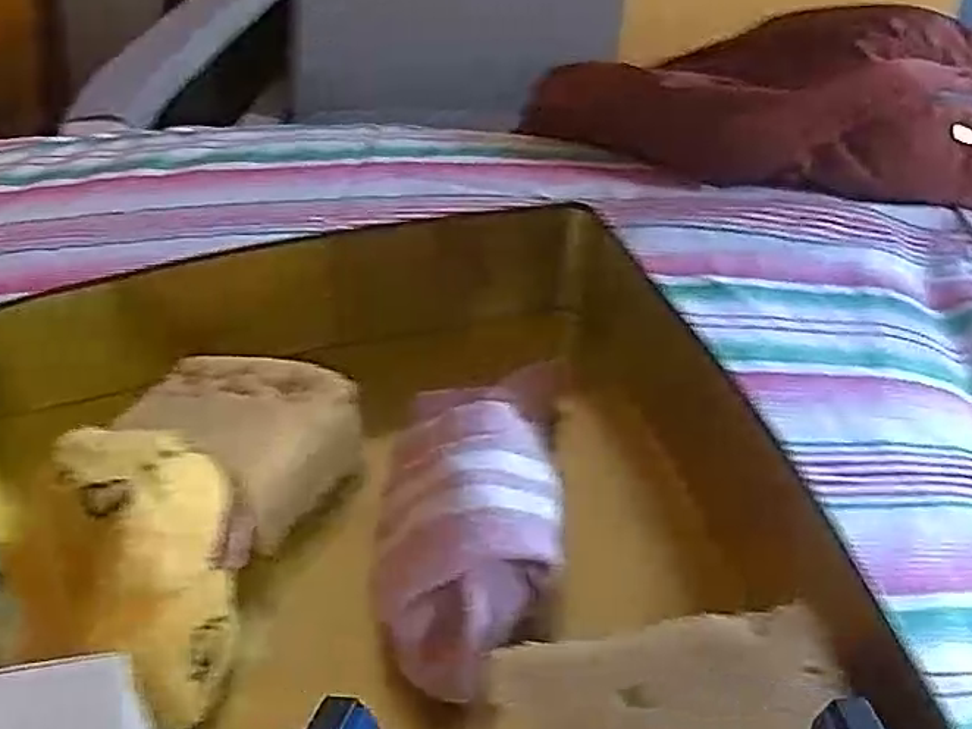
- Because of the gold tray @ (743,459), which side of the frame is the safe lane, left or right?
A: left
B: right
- A
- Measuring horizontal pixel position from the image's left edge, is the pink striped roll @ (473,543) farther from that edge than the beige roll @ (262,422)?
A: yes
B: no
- A
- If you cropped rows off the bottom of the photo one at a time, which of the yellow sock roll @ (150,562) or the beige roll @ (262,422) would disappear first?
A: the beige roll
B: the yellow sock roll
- B
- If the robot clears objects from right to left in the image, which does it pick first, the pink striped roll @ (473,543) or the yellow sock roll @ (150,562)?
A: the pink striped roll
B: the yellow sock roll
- A
